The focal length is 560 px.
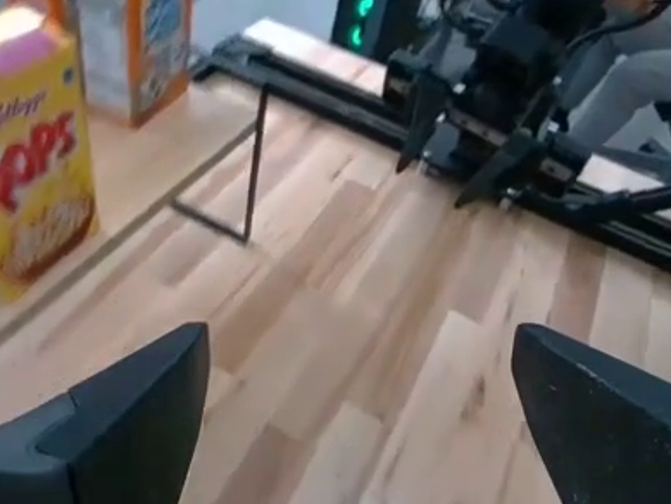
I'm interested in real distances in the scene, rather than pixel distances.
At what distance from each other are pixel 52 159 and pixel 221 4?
8.926ft

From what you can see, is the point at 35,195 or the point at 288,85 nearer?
the point at 35,195

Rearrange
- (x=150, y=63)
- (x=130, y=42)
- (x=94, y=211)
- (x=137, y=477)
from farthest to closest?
(x=150, y=63), (x=130, y=42), (x=94, y=211), (x=137, y=477)

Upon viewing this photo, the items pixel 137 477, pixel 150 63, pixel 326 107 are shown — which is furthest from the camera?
pixel 326 107

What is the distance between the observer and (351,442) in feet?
1.414

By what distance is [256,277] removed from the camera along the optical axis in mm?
526

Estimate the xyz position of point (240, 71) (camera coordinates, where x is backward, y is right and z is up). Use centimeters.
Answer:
(-73.8, -12.7, 23.9)

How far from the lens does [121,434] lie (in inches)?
2.68

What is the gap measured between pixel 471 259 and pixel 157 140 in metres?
0.348

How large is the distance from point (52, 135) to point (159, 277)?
0.253 metres

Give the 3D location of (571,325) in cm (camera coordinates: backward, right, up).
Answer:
(-56.1, 23.4, -7.3)

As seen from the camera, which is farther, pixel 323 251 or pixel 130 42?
pixel 323 251

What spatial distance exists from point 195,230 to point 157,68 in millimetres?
191

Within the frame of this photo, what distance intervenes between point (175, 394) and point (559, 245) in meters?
0.625

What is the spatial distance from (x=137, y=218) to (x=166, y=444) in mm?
289

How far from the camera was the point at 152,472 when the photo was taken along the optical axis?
0.078 m

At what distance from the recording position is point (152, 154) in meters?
0.392

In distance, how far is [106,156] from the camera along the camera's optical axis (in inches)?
14.97

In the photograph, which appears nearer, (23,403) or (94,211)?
(94,211)

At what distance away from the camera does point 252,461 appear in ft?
1.329

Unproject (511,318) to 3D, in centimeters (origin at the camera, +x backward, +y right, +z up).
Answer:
(-55.2, 17.2, -6.5)

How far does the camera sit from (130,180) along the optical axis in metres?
0.369

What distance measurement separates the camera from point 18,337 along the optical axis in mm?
435
